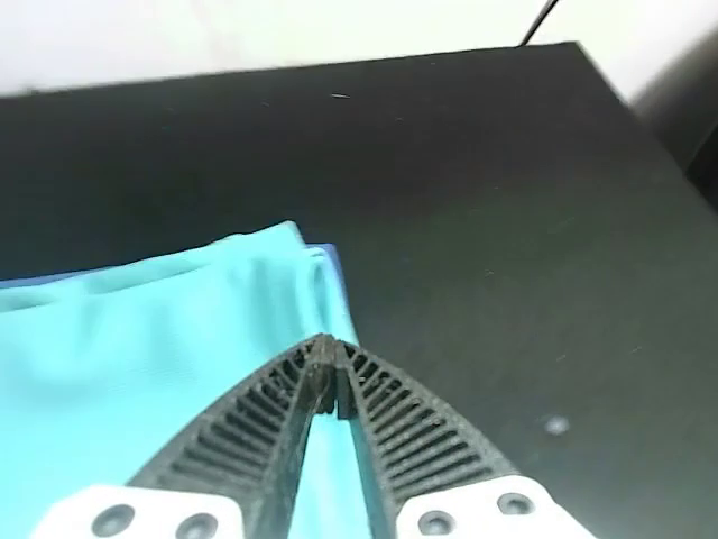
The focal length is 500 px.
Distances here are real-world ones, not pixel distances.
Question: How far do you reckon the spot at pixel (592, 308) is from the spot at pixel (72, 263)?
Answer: Roughly 9.8 in in a straight line.

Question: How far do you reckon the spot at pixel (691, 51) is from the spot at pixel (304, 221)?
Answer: Roughly 14.5 in in a straight line.

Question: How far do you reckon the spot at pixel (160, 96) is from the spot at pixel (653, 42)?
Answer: Roughly 14.1 in in a straight line.

